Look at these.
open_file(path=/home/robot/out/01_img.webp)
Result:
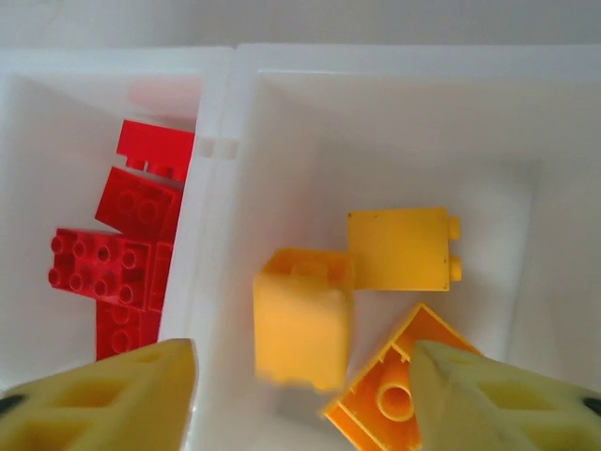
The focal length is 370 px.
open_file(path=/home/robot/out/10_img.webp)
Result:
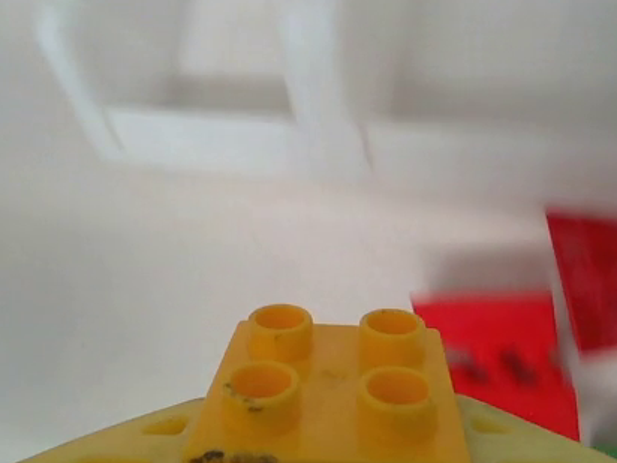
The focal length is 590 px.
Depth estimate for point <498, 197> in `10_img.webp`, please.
21.8 cm or so.

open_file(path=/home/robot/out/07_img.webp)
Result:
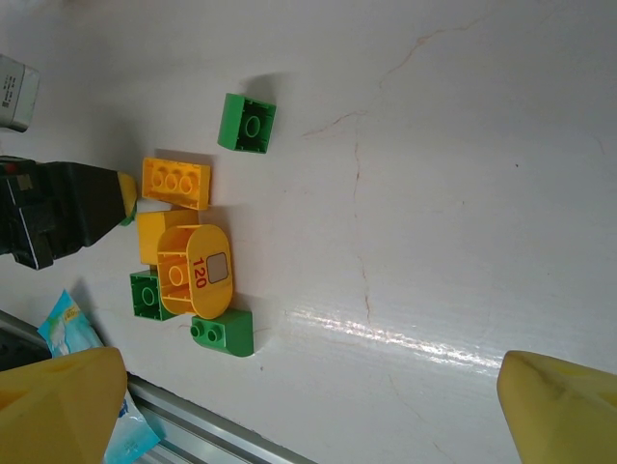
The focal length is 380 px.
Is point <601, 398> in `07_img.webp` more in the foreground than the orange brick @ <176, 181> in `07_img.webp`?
Yes.

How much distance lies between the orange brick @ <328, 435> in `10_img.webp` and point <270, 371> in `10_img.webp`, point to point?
Best guess: 1.1 cm.

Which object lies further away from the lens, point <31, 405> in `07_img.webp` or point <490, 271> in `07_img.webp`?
I think point <490, 271> in `07_img.webp`.

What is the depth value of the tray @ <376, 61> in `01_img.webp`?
Estimated at 11.0 cm.

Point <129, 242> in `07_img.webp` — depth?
Point <129, 242> in `07_img.webp` sits about 33.6 cm away.

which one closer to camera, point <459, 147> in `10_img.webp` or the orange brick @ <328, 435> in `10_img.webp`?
Should be the orange brick @ <328, 435> in `10_img.webp`.

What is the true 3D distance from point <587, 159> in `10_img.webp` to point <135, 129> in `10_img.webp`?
My estimate is 18.2 cm.

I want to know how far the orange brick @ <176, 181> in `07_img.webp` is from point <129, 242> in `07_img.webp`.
It's about 9.5 cm.

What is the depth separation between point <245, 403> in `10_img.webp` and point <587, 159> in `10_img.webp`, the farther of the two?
Around 11.7 cm, I think.

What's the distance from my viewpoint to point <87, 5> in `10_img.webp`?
Its depth is about 24.2 cm.

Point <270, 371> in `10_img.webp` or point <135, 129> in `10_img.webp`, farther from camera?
Probably point <135, 129> in `10_img.webp`.

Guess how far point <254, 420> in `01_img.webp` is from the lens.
16.7 cm.

